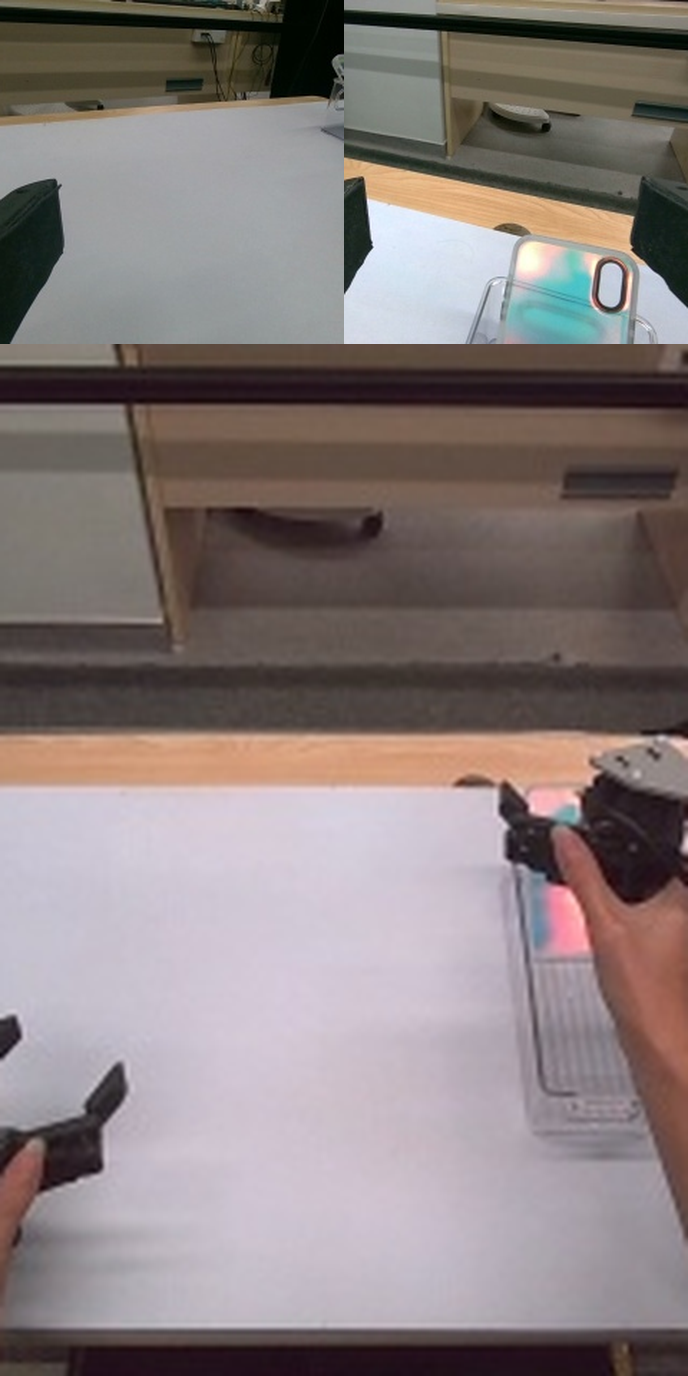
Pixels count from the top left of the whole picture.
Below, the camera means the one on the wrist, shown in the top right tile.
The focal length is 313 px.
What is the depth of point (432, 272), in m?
0.29
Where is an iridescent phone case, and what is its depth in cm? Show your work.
Location: (568, 301)
Edge pixels: (505, 288), (637, 300)
Apparent span = √((637 - 505)² + (300 - 288)²) = 133 px
Actual span ≈ 7.8 cm
Depth = focal length × actual span / apparent span = 313 × 7.8 / 133 = 18.4 cm
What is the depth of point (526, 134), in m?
1.87
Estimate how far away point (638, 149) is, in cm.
172.5
